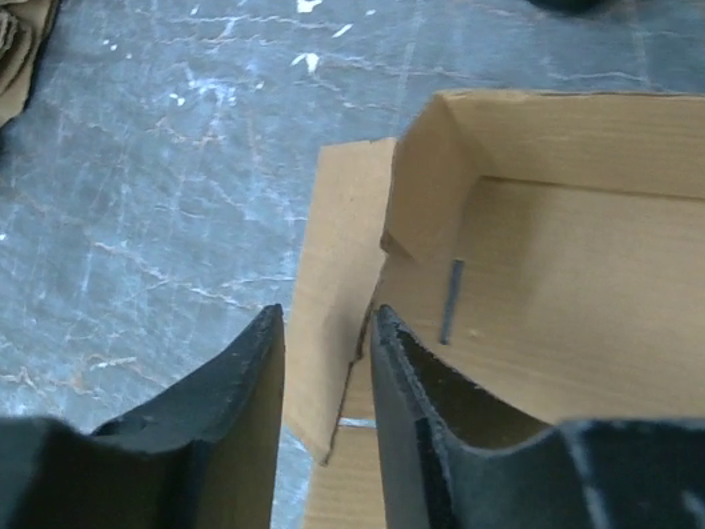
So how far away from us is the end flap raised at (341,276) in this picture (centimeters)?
15.6
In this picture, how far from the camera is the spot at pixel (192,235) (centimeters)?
25.9
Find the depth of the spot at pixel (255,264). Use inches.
9.6
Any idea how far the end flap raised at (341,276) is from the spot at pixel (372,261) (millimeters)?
12
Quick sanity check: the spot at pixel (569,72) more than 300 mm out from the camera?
No.
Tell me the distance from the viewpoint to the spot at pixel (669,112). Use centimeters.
13.6
